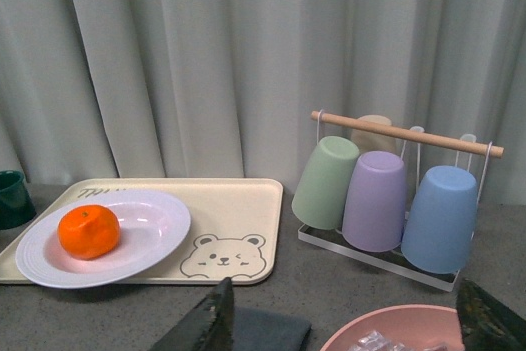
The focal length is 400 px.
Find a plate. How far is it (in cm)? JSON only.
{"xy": [155, 219], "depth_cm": 61.9}
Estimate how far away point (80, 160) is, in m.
0.719
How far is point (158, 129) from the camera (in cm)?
69.5
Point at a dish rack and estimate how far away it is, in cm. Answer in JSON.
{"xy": [392, 261], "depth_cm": 53.1}
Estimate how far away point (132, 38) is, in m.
0.601
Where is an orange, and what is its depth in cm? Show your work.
Position in the image: (90, 228)
Edges: (80, 206), (97, 256)
Size in the image = √((97 - 80)² + (256 - 206)²) = 53 px
Real size ≈ 7.3 cm
Depth = focal length × real size / size in the image = 400 × 7.3 / 53 = 55.1 cm
